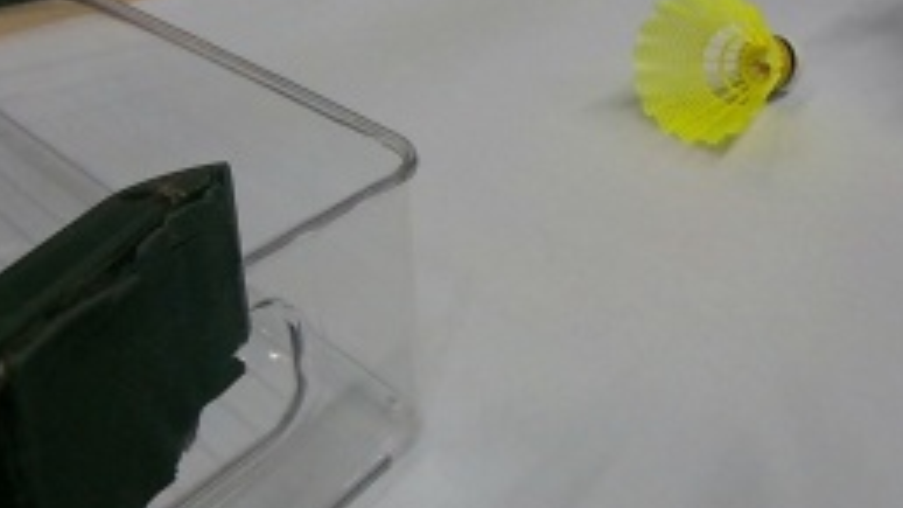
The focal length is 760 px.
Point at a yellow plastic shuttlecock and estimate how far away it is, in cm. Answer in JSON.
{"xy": [712, 64], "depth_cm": 32.3}
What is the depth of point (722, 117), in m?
0.315
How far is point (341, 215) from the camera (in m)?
0.132
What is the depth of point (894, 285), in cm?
24.3
